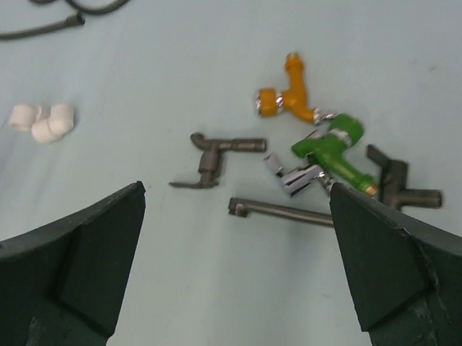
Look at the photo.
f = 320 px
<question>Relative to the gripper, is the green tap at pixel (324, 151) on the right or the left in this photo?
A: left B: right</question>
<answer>B</answer>
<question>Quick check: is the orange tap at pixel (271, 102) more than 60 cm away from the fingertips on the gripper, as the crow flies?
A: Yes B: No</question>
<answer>B</answer>
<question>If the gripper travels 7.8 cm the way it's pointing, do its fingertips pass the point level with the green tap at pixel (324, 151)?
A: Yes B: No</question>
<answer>B</answer>
